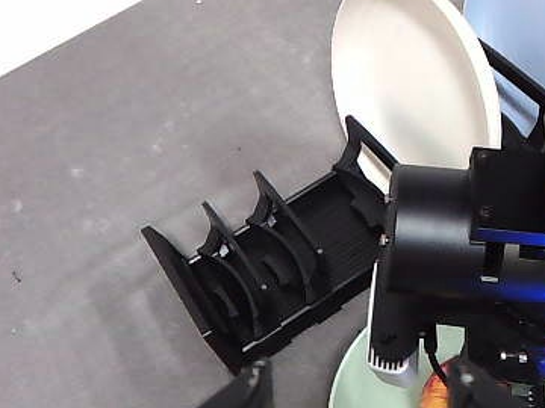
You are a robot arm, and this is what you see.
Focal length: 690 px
From the lens, the surface at x=168, y=292 is about 62cm away.
In the real scene, the surface at x=451, y=390 and the surface at x=193, y=372 are separated by 47cm, point to point.
Looking through the camera, the surface at x=526, y=389 is about 33cm away.
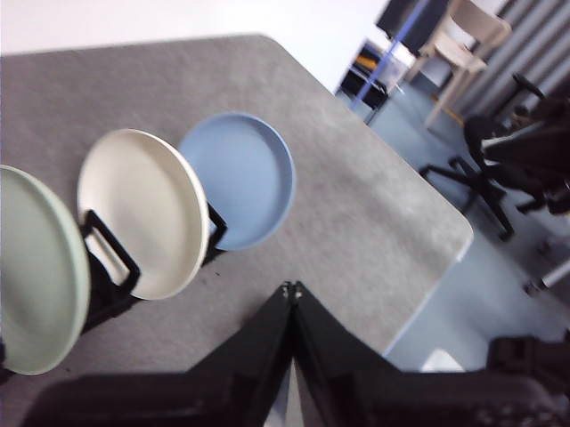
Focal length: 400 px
From the lens, the surface at x=423, y=124 is about 297cm away.
In the real scene, the surface at x=262, y=140 and the surface at x=174, y=85 are separated by 35cm, point to point.
Looking through the camera, the surface at x=488, y=157 is about 34cm away.
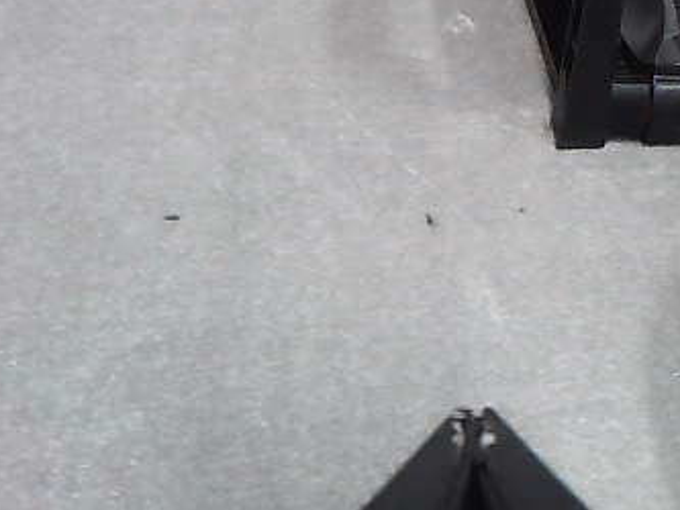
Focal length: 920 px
From the lens, the surface at x=629, y=280 is about 25cm away.
In the real scene, the surface at x=227, y=113 and the surface at x=629, y=280 are separated by 14cm, point to point.
Looking through the camera, the surface at x=258, y=449 is about 22cm away.
